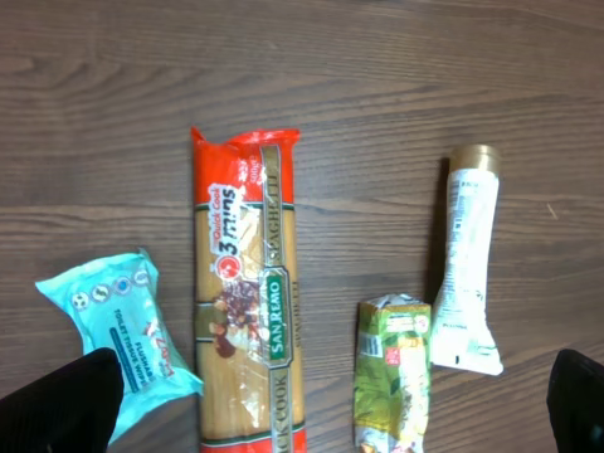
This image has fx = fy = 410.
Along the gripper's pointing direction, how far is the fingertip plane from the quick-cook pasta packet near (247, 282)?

approx. 20 cm

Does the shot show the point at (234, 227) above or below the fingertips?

above

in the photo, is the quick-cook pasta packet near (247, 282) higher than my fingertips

yes

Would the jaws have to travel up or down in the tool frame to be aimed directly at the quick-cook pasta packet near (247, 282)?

down

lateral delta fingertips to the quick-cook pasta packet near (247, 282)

6 cm to the left

